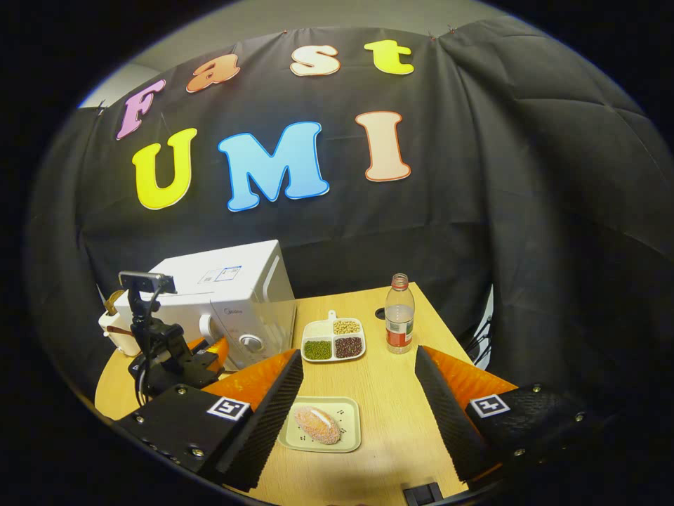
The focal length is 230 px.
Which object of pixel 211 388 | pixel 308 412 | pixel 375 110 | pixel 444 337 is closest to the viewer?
pixel 211 388

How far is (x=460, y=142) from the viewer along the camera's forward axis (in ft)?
2.001

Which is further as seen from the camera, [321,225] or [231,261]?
[321,225]

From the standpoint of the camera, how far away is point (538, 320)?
0.461m

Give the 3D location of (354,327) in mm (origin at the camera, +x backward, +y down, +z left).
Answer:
(-554, 219, -44)

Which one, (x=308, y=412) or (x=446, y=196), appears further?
(x=446, y=196)

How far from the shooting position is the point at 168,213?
63.8 centimetres

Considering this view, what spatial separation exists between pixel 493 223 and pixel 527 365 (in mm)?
604

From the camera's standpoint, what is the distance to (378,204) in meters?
0.734

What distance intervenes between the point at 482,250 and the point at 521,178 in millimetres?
374

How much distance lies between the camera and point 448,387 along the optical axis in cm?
8.1

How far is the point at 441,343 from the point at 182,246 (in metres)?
0.902

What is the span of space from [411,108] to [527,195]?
1.713ft

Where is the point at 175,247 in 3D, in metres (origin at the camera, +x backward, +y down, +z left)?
(-0.685, -0.026, 0.615)

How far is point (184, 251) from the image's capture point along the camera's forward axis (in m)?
0.697

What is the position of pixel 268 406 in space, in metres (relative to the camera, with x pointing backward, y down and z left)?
(-0.076, 0.078, 0.034)

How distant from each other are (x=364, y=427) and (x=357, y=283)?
58.1cm

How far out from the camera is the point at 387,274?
81.5cm

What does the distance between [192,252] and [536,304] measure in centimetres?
118.8

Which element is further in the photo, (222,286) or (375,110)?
(375,110)

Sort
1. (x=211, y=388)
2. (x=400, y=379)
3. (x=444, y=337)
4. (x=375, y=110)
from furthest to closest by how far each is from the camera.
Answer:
(x=375, y=110) → (x=444, y=337) → (x=400, y=379) → (x=211, y=388)

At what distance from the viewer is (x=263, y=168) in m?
0.659

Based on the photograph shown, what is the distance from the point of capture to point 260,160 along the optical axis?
0.649 m
